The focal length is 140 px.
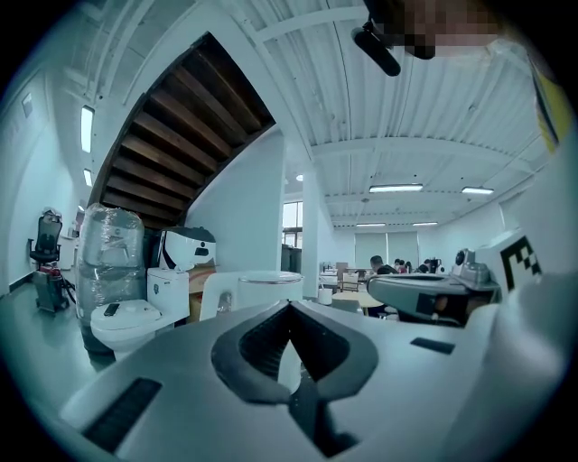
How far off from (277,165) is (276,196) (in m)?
0.401

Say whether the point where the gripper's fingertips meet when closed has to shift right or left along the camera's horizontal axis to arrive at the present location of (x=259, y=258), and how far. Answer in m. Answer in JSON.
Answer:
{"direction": "left", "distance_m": 0.305}

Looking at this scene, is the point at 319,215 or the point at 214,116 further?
the point at 319,215

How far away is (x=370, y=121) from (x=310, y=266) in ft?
7.552

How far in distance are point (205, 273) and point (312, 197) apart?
1.861 m

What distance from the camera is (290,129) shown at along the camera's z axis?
1.467 meters

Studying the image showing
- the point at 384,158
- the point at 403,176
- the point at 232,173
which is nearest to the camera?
the point at 232,173

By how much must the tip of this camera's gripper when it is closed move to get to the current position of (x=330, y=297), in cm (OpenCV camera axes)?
(27.7, 39.2, 74.0)

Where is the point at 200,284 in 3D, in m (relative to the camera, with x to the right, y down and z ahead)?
(-0.750, 0.448, 0.991)

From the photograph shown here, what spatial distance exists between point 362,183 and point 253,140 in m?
2.531

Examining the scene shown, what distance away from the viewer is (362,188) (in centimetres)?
302.7

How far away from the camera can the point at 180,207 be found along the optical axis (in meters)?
1.803

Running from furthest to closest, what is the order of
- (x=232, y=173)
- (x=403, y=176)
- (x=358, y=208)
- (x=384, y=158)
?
(x=358, y=208) → (x=403, y=176) → (x=384, y=158) → (x=232, y=173)

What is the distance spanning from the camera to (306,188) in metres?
2.261

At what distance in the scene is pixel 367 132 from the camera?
62.04 inches

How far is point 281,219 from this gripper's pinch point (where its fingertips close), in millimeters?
1309

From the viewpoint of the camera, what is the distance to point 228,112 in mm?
1186

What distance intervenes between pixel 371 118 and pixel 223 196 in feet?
7.497

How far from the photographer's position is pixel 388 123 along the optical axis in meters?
1.348

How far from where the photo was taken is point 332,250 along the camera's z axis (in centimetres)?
361.8

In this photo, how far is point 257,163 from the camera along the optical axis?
5.292ft

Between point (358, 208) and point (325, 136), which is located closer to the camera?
point (325, 136)

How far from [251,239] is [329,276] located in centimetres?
173.3

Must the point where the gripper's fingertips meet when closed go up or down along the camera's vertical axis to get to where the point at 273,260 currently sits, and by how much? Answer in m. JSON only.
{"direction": "down", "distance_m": 0.225}

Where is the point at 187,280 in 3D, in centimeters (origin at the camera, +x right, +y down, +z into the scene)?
(-77.0, 36.9, 86.4)

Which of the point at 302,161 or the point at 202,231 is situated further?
the point at 302,161

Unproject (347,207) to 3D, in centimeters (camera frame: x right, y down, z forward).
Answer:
(159.0, -67.5, 351.4)
